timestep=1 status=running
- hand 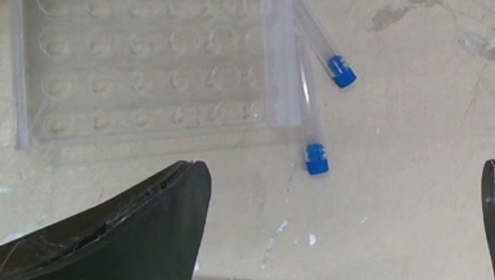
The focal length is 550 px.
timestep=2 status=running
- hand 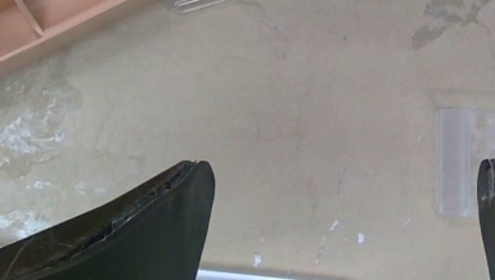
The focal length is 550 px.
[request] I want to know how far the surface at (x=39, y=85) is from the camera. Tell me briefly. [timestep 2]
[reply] I'd estimate 33.4 centimeters.
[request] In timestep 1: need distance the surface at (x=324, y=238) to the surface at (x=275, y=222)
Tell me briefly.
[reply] My estimate is 3.4 centimeters.
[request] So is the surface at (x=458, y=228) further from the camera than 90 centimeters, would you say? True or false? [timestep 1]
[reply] false
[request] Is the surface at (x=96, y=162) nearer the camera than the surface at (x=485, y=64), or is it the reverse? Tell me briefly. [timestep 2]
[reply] The surface at (x=96, y=162), by the look of it.
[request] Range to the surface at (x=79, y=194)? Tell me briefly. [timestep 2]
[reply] The camera is 33.8 centimeters from the surface at (x=79, y=194).
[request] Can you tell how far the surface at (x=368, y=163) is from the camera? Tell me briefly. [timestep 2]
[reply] It's about 37.7 centimeters away.
